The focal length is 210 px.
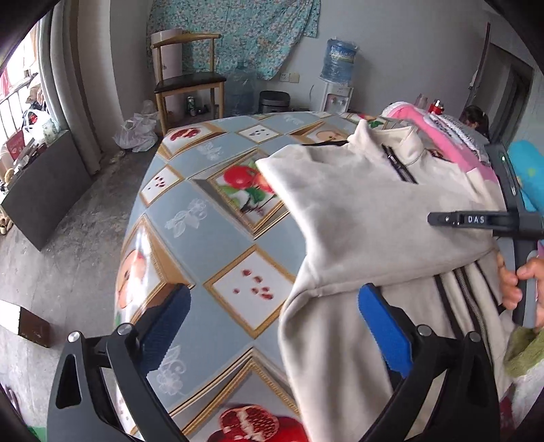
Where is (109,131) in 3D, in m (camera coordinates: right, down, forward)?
(-1.153, -0.691, 1.020)

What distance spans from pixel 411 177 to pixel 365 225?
178 mm

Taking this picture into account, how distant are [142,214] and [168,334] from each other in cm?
23.1

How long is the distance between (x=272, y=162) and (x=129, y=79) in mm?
1477

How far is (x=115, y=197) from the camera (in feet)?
2.895

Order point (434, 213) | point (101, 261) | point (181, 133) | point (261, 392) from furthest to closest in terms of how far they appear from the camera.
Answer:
point (101, 261) > point (181, 133) > point (434, 213) > point (261, 392)

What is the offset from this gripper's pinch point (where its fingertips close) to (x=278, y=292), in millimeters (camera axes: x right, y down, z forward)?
(6, 28, 70)

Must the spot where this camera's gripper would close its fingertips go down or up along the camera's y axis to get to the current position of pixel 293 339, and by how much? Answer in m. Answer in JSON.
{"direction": "down", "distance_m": 0.061}

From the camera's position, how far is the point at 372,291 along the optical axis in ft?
0.322

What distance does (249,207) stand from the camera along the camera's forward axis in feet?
0.874

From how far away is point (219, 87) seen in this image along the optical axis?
3.109ft

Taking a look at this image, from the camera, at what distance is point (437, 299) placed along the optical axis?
183 mm

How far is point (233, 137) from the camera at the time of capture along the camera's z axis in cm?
37.8

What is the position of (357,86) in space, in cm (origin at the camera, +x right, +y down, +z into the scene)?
(79.8, -133.0, 149.1)

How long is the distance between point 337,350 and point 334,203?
16.7 centimetres

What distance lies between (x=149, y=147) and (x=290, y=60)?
1333 mm

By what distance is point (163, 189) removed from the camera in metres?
0.279

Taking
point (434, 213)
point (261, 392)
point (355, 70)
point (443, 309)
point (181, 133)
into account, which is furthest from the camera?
point (355, 70)

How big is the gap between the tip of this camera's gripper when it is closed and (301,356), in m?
0.082

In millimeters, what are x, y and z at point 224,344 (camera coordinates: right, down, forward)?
(-43, 104, 164)

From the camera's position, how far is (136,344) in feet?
0.199

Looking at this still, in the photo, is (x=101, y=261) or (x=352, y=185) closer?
(x=352, y=185)

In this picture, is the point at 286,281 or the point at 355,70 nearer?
the point at 286,281

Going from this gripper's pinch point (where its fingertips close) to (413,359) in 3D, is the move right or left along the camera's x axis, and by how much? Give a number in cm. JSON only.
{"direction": "right", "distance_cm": 5.3}

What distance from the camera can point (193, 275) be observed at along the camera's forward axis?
20.2 centimetres

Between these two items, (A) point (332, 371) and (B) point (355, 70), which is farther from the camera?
(B) point (355, 70)

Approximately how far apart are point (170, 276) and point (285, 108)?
1527mm
